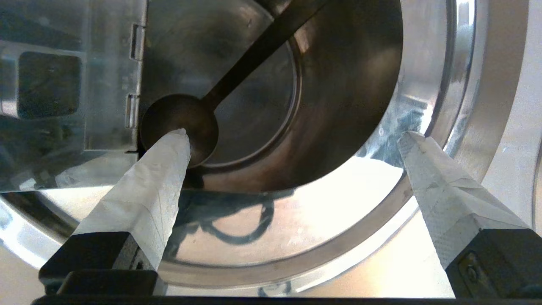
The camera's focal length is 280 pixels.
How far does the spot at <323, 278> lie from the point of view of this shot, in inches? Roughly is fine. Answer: 6 in
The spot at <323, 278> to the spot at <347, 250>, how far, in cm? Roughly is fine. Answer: 2 cm
